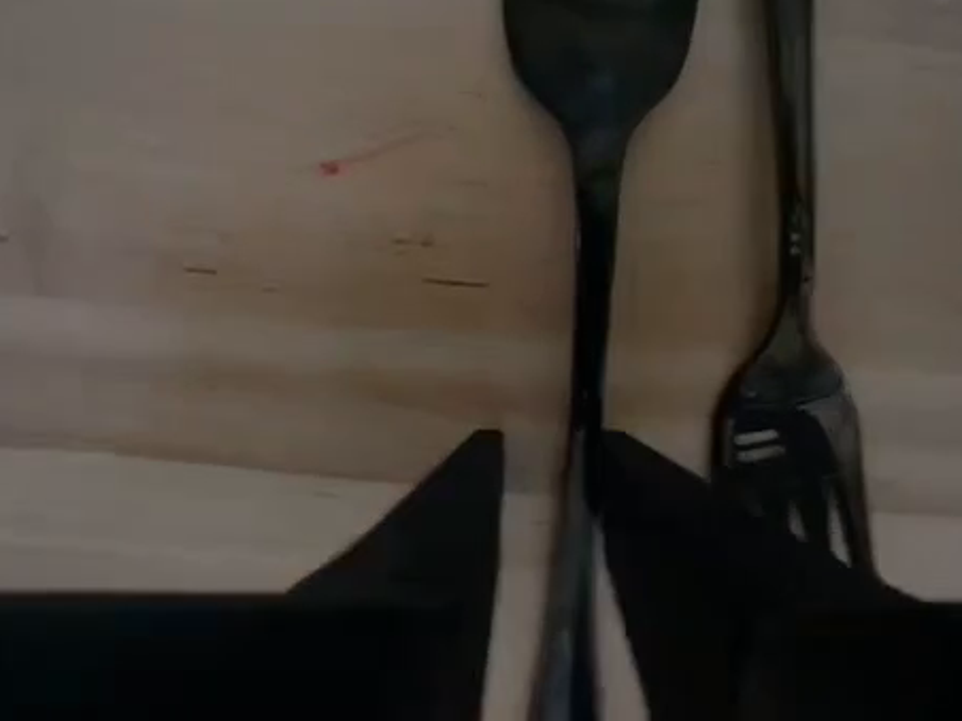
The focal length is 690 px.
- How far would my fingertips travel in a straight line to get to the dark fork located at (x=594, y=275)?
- Approximately 3.4 cm
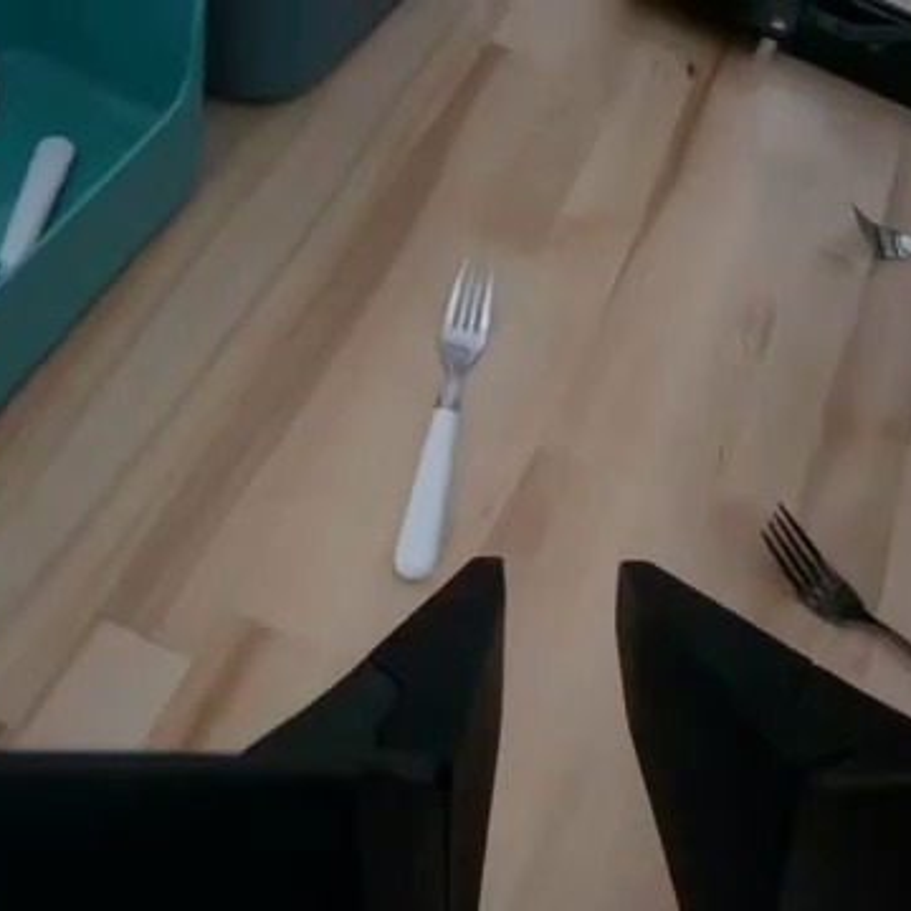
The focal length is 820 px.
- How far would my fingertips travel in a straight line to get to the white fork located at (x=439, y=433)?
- Approximately 28.9 cm
